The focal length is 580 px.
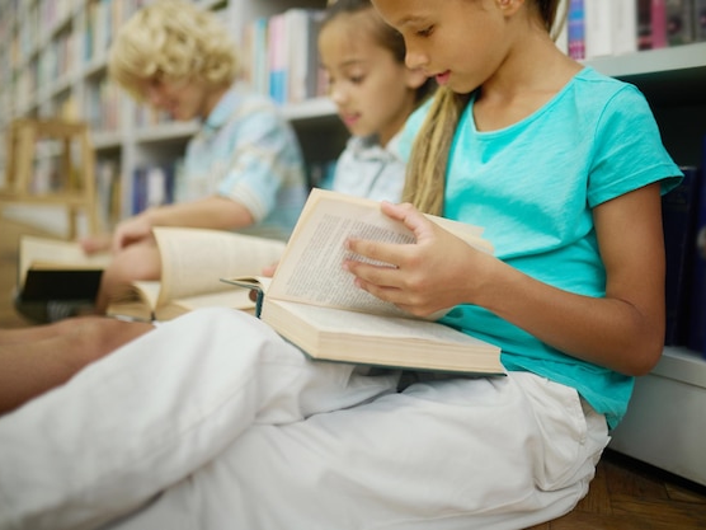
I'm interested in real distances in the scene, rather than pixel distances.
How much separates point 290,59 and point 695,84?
992 mm

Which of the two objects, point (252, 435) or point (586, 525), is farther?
point (586, 525)

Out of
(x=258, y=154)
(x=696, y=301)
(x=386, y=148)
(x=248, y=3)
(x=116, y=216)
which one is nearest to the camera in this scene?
(x=696, y=301)

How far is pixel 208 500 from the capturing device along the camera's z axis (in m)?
0.43

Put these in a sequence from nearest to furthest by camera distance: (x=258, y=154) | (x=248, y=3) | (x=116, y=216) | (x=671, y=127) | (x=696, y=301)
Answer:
1. (x=696, y=301)
2. (x=671, y=127)
3. (x=258, y=154)
4. (x=248, y=3)
5. (x=116, y=216)

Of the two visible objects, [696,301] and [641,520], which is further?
[696,301]

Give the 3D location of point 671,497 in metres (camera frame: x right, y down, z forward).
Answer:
(0.36, 0.26, 0.65)

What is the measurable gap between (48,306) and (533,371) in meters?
0.96

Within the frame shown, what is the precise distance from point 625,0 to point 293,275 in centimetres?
63

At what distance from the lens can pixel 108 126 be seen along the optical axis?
9.05ft

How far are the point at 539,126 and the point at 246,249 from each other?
505mm

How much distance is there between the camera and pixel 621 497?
65 centimetres

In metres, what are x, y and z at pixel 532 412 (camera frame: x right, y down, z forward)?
(0.16, 0.13, 0.53)

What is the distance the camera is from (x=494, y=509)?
1.70ft

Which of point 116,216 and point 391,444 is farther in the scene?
point 116,216

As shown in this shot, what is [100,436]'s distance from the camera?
14.9 inches

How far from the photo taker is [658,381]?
2.27 ft

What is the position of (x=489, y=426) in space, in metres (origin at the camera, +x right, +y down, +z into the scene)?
(0.12, 0.14, 0.50)

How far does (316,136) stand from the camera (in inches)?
67.9

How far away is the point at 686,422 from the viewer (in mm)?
664

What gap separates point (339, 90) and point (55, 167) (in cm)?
343

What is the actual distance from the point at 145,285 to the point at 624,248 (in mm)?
693

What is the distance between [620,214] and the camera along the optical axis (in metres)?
0.56
